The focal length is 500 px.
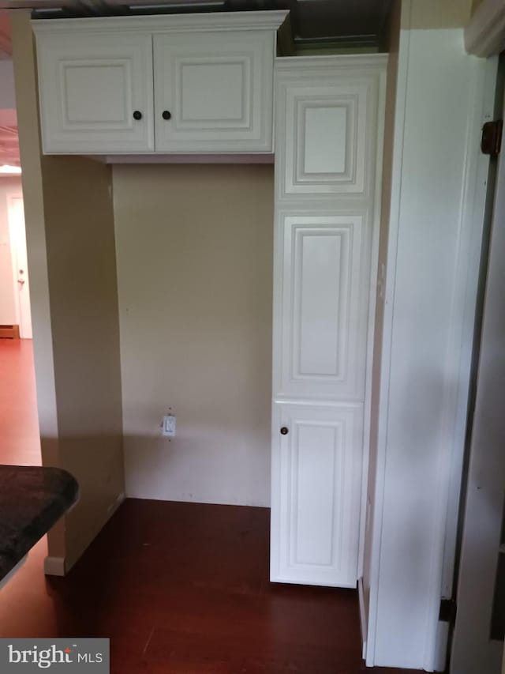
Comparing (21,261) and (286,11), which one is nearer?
(286,11)

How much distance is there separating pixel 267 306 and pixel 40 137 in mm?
1333

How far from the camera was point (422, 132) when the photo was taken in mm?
1561

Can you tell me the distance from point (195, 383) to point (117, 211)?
1.04 meters

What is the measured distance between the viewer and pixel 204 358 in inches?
112

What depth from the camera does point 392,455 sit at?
5.74ft

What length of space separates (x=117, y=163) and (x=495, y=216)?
6.27 feet

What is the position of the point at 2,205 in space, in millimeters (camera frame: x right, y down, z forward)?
(-3573, -1885, 7207)

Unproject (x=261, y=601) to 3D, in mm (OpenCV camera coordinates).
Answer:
(39, 1142, 2176)

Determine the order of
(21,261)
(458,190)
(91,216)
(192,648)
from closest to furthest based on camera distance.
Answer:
1. (458,190)
2. (192,648)
3. (91,216)
4. (21,261)

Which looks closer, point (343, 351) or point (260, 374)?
point (343, 351)

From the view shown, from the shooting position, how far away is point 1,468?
1.20 m

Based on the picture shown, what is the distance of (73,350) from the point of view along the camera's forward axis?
2346mm

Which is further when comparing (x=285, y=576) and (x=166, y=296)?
(x=166, y=296)

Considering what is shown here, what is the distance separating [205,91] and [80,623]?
84.2 inches

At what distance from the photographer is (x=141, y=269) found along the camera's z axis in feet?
9.18

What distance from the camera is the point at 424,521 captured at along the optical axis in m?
1.77

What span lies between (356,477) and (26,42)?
2.17 metres

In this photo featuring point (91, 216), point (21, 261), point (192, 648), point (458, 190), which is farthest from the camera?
point (21, 261)

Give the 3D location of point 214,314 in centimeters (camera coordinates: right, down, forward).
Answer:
(-21, -13, 278)

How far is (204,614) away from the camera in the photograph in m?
2.10

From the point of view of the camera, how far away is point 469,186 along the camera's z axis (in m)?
1.56

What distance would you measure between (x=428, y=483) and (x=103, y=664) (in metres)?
1.23
